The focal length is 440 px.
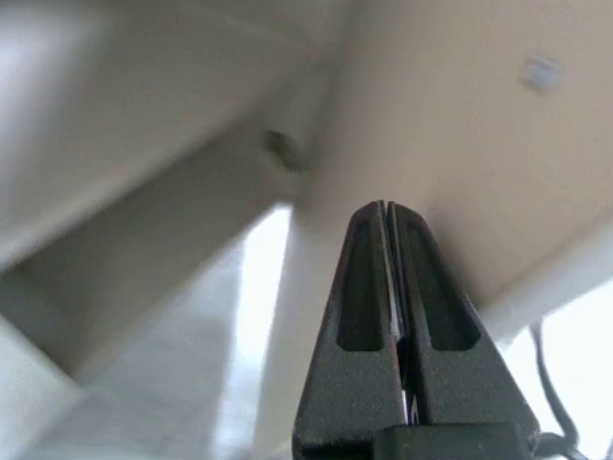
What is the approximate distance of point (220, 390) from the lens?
0.649 metres

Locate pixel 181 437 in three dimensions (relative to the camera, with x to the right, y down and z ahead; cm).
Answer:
(-16.7, 28.1, 60.2)

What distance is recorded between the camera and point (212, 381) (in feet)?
2.123

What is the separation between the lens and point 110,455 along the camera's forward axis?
577 mm

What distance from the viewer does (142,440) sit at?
0.591 m

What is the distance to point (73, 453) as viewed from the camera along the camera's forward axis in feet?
1.871

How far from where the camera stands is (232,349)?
68.2cm

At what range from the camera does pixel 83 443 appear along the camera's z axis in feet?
1.896

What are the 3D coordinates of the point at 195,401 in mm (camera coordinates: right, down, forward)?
(-155, 242, 628)

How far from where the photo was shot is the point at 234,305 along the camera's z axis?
2.342 feet

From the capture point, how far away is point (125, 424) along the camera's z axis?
0.597 m
